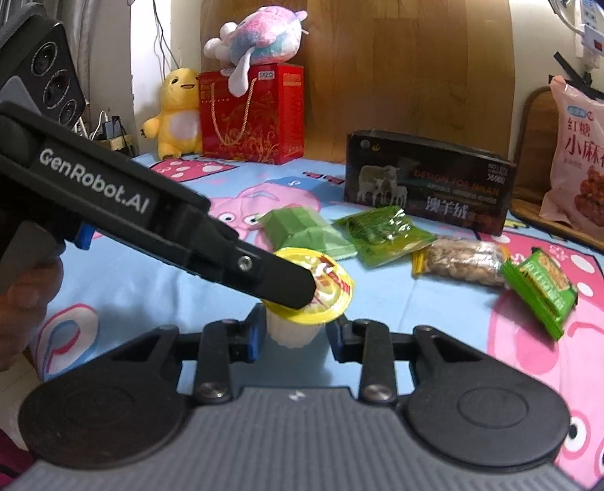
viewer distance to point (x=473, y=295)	18 cm
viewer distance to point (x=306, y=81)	52 cm
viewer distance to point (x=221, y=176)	44 cm
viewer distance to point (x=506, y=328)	14 cm
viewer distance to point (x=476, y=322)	15 cm
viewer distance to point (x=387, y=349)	7 cm
